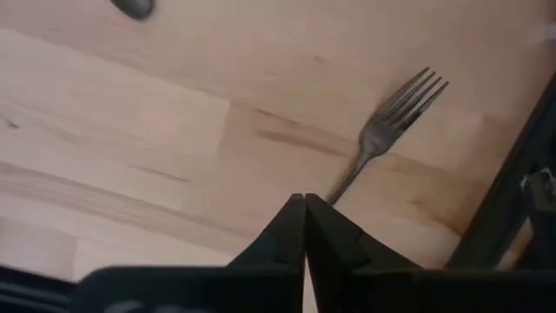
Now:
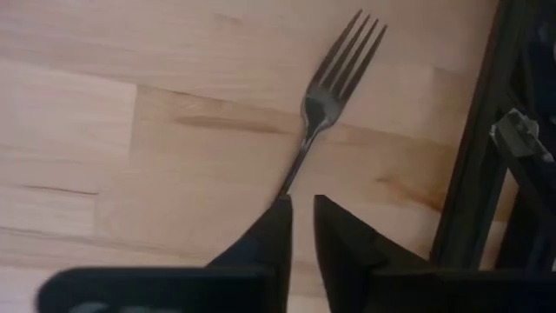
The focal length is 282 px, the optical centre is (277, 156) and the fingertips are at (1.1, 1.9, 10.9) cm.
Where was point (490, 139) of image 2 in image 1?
[519, 188]
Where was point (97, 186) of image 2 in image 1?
[188, 175]
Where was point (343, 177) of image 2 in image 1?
[383, 196]
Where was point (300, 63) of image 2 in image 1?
[366, 98]
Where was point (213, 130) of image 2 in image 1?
[285, 144]
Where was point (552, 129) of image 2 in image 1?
out of view
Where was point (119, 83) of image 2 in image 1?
[216, 98]
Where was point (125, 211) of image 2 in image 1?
[206, 196]
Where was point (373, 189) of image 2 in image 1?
[405, 208]
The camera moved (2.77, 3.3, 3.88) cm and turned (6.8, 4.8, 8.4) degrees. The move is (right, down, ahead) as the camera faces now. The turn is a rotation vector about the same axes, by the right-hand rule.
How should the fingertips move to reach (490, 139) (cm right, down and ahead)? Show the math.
Same point in image 1: (519, 188)
Lens distortion: small
Corrected for the turn = (519, 188) rotated by (-6.8, -4.8, -8.4) degrees = (488, 187)
Disparity in y = 187 - 139 = 48 px
Pixels from centre = 187 - 156 = 31 px
Depth = (focal length * move down - pixels from centre * move ahead) / disparity = (282 * 3.3 - 31 * 3.88) / 48 = (930.6 - 120.28) / 48 = 810.32 / 48 = 16.9 cm
Right of the camera = (x - centre x) * depth / focal length = (490 - 277) * 16.9 / 282 = 12.8 cm
Down from the camera = (y - centre y) * depth / focal length = (139 - 156) * 16.9 / 282 = -1.0 cm
From the fingertips = (right, down, depth) - fingertips = (12.8, -1.0, 16.9) - (1.1, 1.9, 10.9) = (11.7, -2.9, 6.0) cm
Between the fingers? no
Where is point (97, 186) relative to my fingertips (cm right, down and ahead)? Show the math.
Same point in image 1: (188, 175)
Lens distortion: small
Corrected for the turn = (188, 175) rotated by (-6.8, -4.8, -8.4) degrees = (166, 225)
Disparity in x = 166 - 97 = 69 px
Pixels from centre = 166 - 277 = -111 px
Depth = (focal length * move right - pixels from centre * move ahead) / disparity = (282 * 2.77 - (-111) * 3.88) / 69 = (781.14 - (-430.68)) / 69 = 1211.82 / 69 = 17.6 cm
Right of the camera = (x - centre x) * depth / focal length = (97 - 277) * 17.6 / 282 = -11.2 cm
Down from the camera = (y - centre y) * depth / focal length = (186 - 156) * 17.6 / 282 = 1.9 cm
From the fingertips = (right, down, depth) - fingertips = (-11.2, 1.9, 17.6) - (1.1, 1.9, 10.9) = (-12.3, 0.0, 6.7) cm
Between the fingers? no
